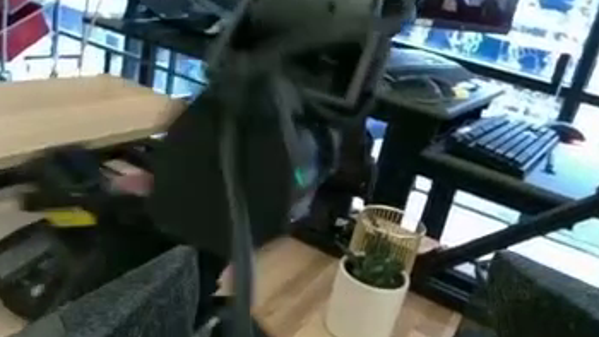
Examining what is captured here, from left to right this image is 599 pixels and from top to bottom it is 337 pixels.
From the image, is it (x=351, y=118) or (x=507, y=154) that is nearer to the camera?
(x=351, y=118)

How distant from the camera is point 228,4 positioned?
3407mm

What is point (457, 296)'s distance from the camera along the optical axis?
0.673 metres

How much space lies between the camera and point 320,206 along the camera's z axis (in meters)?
0.761

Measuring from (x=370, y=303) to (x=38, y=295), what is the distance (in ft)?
1.041

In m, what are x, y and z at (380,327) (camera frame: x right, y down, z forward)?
(0.084, 0.165, 0.570)

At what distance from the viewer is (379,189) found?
1.134 m

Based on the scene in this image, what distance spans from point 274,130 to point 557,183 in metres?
0.927

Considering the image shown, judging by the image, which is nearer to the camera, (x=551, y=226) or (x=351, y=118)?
(x=351, y=118)

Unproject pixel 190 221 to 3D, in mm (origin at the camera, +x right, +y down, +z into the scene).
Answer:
(-45, 22, 228)

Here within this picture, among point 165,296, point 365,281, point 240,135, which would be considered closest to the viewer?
point 165,296

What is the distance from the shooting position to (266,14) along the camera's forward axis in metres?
0.287

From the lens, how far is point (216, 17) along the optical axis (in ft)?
9.116

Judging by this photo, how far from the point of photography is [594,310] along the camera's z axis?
75 mm

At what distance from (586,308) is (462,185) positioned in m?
0.992

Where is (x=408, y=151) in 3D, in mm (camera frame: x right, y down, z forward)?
(212, -33, 1089)

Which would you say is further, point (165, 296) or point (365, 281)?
point (365, 281)

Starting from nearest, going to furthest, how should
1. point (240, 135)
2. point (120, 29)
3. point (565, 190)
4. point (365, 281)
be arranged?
point (240, 135) → point (365, 281) → point (565, 190) → point (120, 29)

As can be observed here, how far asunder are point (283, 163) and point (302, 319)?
412 mm

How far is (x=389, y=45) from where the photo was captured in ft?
1.023

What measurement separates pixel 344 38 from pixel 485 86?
1205 mm

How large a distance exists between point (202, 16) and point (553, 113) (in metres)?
1.941

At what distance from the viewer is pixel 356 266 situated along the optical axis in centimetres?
58.9
